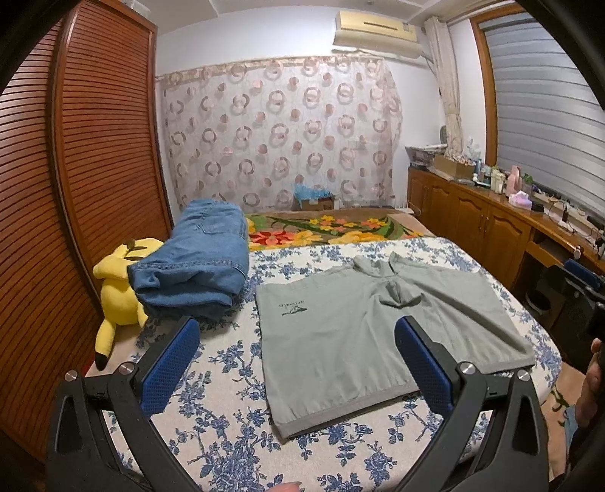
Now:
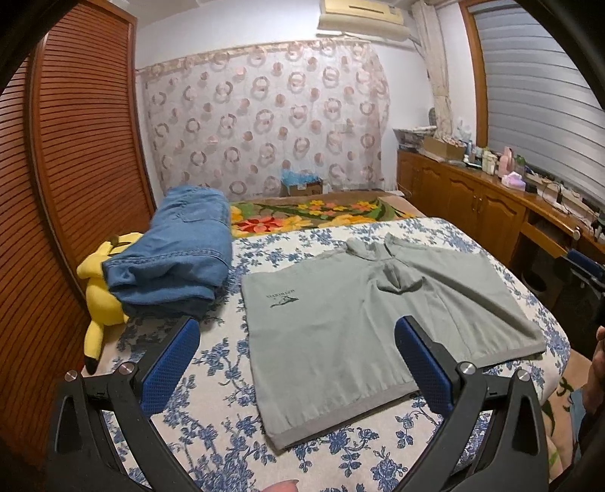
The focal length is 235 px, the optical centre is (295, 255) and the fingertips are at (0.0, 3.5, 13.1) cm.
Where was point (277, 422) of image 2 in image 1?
[284, 414]
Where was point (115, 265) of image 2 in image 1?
[141, 269]
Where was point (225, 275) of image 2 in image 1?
[242, 285]
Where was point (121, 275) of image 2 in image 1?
[147, 278]
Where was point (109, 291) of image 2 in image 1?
[134, 292]
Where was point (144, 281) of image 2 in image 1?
[167, 285]
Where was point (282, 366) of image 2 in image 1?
[290, 367]
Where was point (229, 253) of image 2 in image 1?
[246, 264]
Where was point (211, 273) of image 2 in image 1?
[230, 282]
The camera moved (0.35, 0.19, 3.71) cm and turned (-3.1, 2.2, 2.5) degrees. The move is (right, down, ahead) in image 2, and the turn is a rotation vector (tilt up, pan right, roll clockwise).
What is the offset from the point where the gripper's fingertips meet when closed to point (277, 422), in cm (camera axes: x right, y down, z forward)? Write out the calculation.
In image 1: (284, 414)
Lens distortion: too large to triangulate
Depth ≈ 18.0 cm
Right of the camera ≈ -1.7 cm
Down from the camera ≈ 15.8 cm
Offset = (right, down, depth) - fingertips = (-1.7, 15.8, 18.0) - (0.0, 3.5, 13.1) = (-1.7, 12.3, 4.9) cm
Is that point where the fingertips would close? no
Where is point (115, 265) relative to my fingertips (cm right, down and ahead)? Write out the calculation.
In image 1: (141, 269)
Lens distortion: too large to triangulate
Depth ≈ 24.2 cm
Right of the camera ≈ -23.7 cm
Down from the camera ≈ 1.3 cm
Offset = (right, down, depth) - fingertips = (-23.7, 1.3, 24.2) - (0.0, 3.5, 13.1) = (-23.7, -2.2, 11.1) cm
Is that point where the fingertips would close? no
